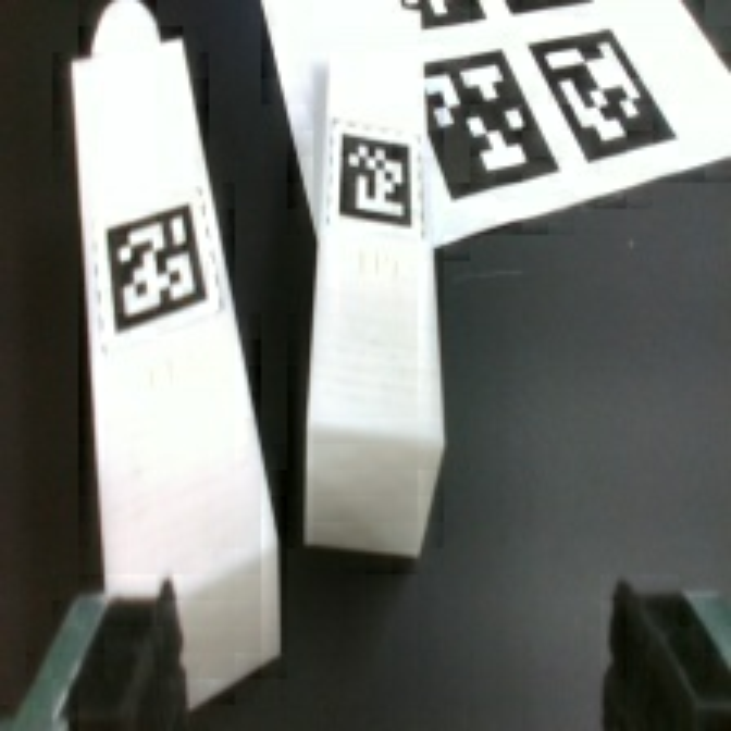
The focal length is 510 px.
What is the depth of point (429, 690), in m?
0.124
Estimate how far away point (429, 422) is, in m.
0.113
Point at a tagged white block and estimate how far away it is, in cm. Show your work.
Location: (184, 497)
Edges: (93, 357), (236, 345)
Size in pixels = √((236 − 93)² + (357 − 345)²) = 144 px
Physical size ≈ 3.0 cm
Distance = focal length × physical size ÷ size in pixels = 510 × 3.0 ÷ 144 = 10.6 cm
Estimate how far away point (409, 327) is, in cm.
12.2
